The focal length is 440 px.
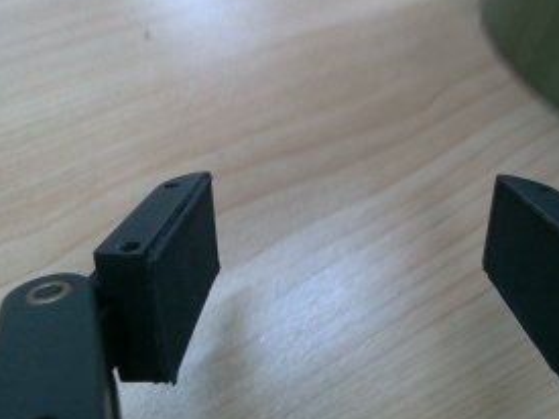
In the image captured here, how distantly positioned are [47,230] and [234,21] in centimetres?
11.2

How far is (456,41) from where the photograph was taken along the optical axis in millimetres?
181

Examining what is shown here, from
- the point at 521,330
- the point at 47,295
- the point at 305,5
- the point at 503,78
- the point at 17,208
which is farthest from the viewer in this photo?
the point at 305,5

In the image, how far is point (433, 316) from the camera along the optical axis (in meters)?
0.121

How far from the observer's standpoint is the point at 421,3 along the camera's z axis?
0.195 meters

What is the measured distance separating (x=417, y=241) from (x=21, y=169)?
0.131 metres

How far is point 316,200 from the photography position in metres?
0.143

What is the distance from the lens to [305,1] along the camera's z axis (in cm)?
19.8

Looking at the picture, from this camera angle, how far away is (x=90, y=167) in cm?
15.4

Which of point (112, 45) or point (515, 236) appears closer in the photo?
point (515, 236)

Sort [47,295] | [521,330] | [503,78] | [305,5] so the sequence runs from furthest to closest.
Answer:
[305,5] > [503,78] > [521,330] > [47,295]

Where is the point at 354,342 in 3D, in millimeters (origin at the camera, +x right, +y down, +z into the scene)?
(21, 36, 119)

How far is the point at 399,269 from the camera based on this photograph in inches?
5.07

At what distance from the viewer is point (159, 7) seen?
7.78 inches

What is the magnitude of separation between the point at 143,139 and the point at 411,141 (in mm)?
94

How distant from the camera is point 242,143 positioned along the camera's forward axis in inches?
6.16

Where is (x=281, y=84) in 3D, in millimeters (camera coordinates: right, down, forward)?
(1, -48, 171)

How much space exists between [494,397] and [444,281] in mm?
34

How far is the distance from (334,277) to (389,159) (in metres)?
0.048

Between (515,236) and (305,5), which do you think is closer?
(515,236)

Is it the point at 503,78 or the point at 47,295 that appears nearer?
the point at 47,295

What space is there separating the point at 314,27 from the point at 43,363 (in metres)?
0.168

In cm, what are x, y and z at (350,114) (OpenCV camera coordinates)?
(2.6, -3.5, 16.1)
